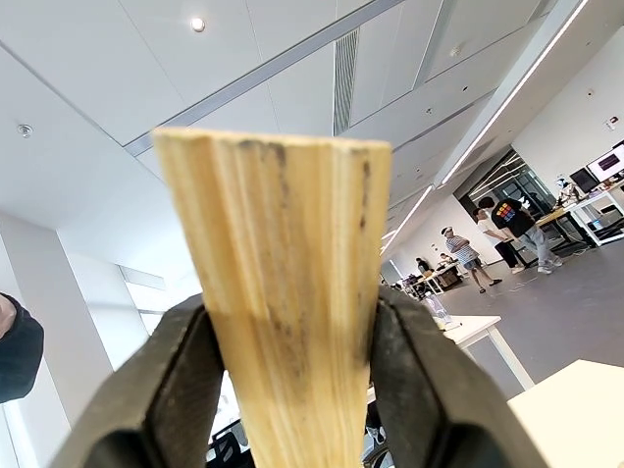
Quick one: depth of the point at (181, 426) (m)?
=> approx. 0.060 m
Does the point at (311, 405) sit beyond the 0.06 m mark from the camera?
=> yes
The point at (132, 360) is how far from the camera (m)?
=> approx. 0.060 m
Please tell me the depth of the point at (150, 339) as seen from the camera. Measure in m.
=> approx. 0.064 m
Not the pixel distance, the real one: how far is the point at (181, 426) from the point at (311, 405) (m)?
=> approx. 0.035 m
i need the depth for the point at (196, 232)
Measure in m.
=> approx. 0.066 m
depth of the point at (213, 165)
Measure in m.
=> approx. 0.063 m
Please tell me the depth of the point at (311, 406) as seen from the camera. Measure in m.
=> approx. 0.080 m
